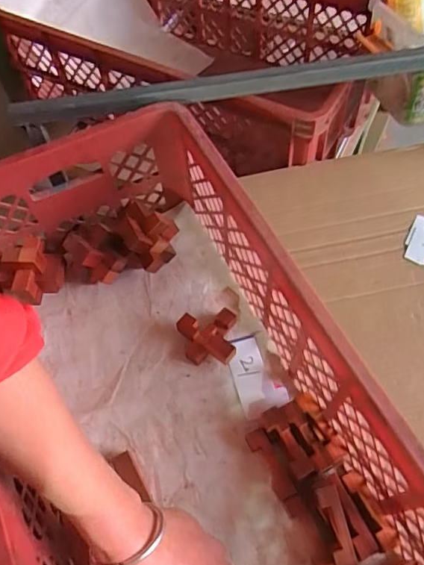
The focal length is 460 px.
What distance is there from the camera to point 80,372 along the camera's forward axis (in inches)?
22.45

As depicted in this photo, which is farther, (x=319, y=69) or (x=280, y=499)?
(x=319, y=69)

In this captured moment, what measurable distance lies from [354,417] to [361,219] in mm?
355

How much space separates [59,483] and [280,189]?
0.530 meters

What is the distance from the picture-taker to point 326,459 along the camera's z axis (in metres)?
0.466

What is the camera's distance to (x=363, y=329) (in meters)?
0.595

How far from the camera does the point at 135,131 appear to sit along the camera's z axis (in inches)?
22.24

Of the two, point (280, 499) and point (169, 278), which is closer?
point (280, 499)

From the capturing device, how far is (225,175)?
1.629 feet

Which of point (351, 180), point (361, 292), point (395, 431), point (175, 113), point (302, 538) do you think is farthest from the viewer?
point (351, 180)

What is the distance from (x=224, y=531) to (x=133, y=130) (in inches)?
18.41

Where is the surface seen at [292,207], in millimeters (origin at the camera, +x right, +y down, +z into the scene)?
(123, -112, 704)

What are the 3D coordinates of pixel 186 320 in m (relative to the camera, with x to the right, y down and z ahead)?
(-0.032, 0.049, 0.572)

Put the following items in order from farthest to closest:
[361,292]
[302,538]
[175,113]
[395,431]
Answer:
[361,292] → [175,113] → [302,538] → [395,431]

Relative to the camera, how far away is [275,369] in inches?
22.03

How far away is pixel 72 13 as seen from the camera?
0.956 metres

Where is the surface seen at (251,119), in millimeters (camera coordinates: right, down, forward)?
(59, -238, 698)

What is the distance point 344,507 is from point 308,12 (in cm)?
83.3

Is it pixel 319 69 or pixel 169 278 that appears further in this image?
pixel 169 278

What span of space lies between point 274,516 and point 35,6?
94.2 centimetres

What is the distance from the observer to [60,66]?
0.854m

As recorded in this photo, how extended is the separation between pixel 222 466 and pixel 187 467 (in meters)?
0.039

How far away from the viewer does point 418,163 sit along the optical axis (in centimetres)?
72.3
